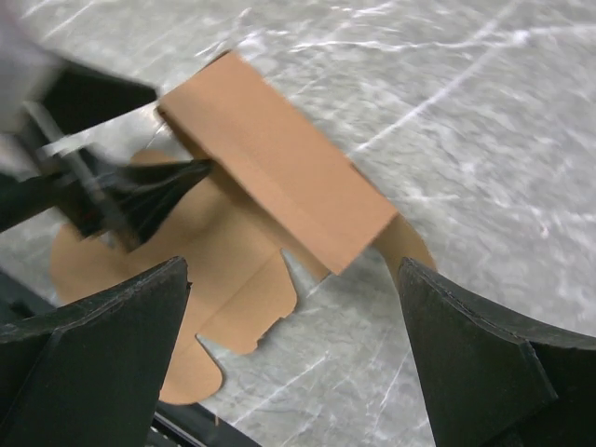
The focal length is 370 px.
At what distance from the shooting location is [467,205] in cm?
32.1

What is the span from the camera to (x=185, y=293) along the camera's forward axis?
0.15 metres

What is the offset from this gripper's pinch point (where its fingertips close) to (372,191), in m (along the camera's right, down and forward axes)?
(0.045, -0.036, 0.066)

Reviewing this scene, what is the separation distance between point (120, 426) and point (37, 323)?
37 mm

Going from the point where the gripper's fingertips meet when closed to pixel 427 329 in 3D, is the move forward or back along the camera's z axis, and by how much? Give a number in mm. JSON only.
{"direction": "back", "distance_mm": 35}

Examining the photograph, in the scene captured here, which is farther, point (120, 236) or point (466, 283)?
point (466, 283)

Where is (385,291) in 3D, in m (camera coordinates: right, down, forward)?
(0.068, 0.060, 0.310)

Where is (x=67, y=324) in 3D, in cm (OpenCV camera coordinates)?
(-5.2, 2.3, 8.0)

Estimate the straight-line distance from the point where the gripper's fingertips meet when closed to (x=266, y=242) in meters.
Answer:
0.17

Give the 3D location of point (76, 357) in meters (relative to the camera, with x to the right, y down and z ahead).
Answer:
(-0.049, 0.029, 0.078)

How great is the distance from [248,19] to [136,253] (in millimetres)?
237

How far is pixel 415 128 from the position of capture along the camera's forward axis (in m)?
0.33

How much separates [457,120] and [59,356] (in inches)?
13.40

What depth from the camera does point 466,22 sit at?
34.3 cm

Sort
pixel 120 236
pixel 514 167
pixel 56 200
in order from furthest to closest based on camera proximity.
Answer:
1. pixel 514 167
2. pixel 120 236
3. pixel 56 200

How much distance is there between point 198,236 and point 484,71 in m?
0.30

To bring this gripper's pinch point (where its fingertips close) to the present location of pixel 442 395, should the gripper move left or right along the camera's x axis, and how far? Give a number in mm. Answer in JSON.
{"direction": "right", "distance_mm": 44}

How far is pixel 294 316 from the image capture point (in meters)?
0.31

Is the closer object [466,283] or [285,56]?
[466,283]

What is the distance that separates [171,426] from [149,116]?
264 millimetres

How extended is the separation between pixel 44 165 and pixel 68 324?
12.4 cm

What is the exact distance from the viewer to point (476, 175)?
32.4 cm

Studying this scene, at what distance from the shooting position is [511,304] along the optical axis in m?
0.31

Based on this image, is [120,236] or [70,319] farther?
[120,236]

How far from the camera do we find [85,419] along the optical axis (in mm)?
81

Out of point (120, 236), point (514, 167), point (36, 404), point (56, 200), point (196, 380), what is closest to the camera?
point (36, 404)

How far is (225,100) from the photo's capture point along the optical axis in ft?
0.71
